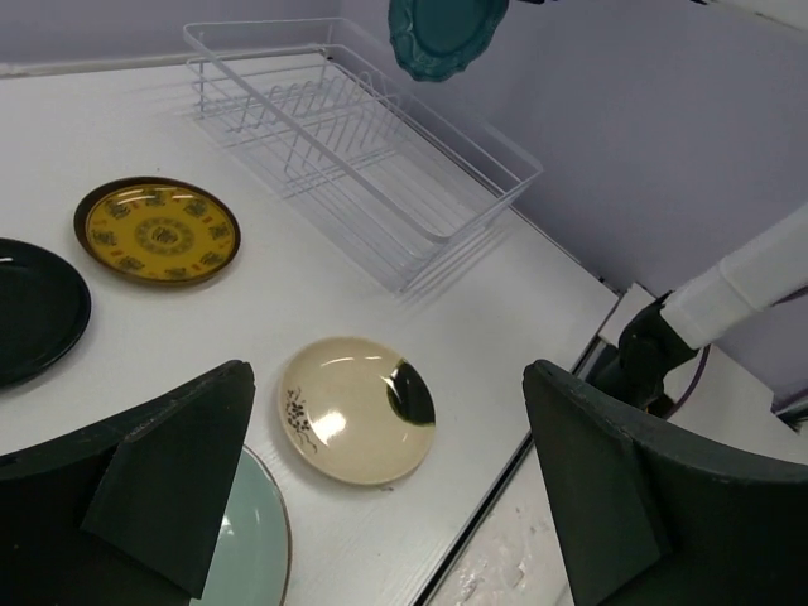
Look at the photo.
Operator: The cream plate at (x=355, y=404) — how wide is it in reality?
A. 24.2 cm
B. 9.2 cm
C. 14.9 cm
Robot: C. 14.9 cm
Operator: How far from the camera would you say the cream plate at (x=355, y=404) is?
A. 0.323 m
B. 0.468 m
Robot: B. 0.468 m
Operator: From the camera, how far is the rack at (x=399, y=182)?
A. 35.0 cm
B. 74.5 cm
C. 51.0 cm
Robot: B. 74.5 cm
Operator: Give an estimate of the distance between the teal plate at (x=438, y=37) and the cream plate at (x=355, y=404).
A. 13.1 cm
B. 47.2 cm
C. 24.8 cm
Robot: B. 47.2 cm
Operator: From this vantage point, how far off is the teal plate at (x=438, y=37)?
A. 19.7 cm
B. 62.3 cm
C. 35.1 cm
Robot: B. 62.3 cm
